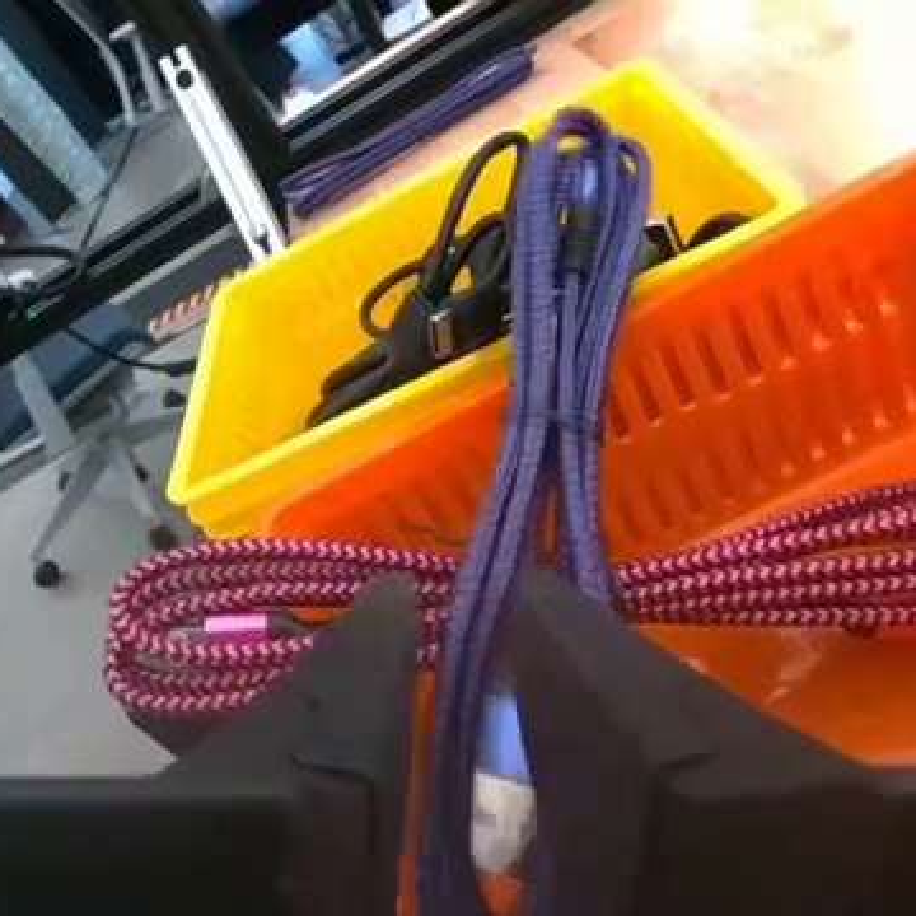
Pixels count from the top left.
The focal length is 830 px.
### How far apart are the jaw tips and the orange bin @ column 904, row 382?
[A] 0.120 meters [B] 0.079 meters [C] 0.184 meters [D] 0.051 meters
A

